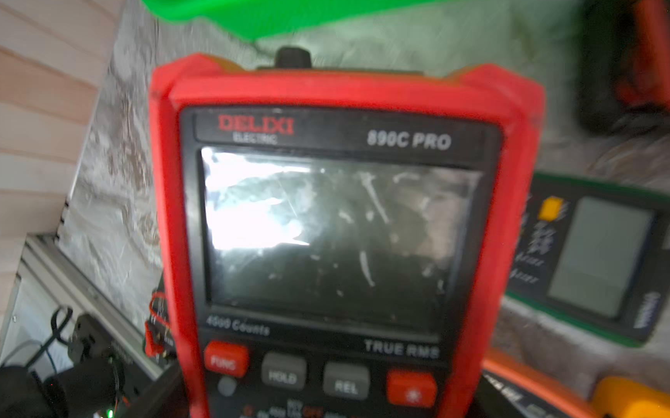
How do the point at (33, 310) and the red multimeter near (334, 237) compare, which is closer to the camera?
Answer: The red multimeter near (334, 237), it seems.
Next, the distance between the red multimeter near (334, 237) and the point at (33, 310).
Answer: roughly 64.7 cm
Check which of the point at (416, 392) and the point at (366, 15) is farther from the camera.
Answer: The farther one is the point at (366, 15).
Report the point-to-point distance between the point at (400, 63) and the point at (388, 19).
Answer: 4.2 cm or so.
